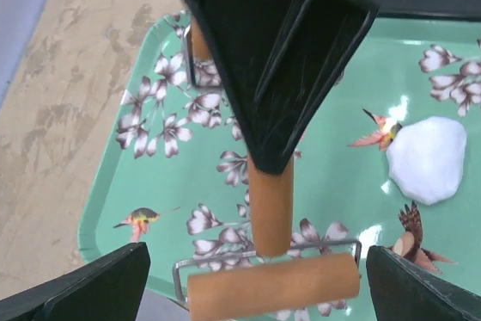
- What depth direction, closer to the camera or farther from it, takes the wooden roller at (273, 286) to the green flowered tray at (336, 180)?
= farther
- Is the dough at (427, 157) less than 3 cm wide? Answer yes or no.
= No
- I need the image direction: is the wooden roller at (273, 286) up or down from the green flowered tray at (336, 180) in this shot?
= down
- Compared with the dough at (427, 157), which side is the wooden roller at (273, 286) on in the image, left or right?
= left
